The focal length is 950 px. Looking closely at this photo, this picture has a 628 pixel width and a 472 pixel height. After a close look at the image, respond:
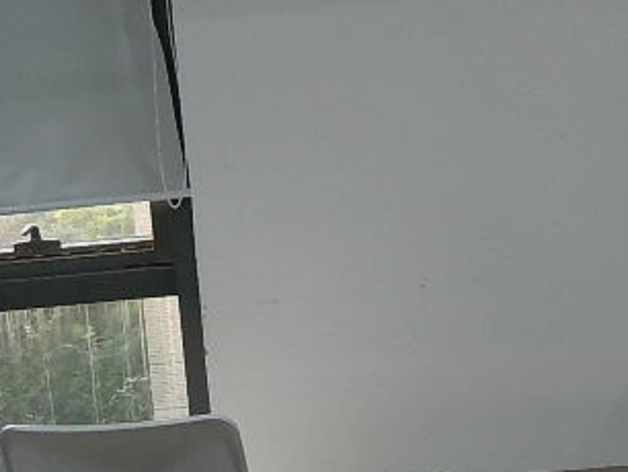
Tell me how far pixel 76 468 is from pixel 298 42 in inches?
34.60

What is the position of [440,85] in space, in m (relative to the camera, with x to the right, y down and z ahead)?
(0.230, -0.275, 1.751)

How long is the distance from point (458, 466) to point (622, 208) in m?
0.570

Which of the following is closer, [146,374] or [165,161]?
[165,161]

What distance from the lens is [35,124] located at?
6.460ft

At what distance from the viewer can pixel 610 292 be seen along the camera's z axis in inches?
69.50

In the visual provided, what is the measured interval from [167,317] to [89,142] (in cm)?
42.6

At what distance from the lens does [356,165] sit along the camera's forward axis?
1.756 meters

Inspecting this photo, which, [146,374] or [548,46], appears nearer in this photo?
[548,46]

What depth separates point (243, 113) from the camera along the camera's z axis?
5.766ft

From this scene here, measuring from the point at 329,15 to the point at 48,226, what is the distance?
2.822 ft

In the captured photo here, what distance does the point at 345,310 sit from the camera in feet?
5.786

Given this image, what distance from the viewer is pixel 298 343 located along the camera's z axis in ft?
5.800

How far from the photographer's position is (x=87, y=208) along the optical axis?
1.982 m

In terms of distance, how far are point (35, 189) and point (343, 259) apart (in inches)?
26.90

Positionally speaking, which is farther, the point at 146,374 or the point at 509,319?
the point at 146,374

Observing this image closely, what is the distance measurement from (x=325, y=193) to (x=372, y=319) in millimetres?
249

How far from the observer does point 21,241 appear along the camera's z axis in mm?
2199

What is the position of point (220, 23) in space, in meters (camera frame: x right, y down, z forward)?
(-0.171, -0.388, 1.754)

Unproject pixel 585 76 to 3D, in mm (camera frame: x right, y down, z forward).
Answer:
(496, -289, 1752)

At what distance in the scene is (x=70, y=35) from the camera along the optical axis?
1962mm

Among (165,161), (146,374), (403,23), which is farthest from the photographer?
(146,374)

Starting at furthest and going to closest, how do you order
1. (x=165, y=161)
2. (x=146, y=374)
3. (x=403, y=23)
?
(x=146, y=374)
(x=165, y=161)
(x=403, y=23)
